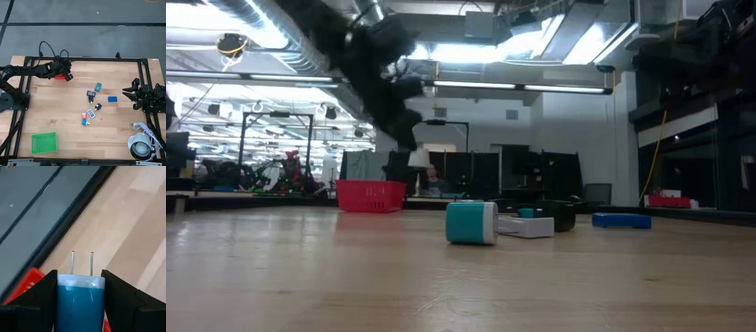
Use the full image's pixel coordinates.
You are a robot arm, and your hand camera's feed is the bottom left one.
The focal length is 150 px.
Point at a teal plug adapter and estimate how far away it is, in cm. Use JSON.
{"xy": [80, 304], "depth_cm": 7.8}
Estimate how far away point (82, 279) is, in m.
0.082
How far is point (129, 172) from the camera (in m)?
0.294
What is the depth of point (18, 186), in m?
2.020
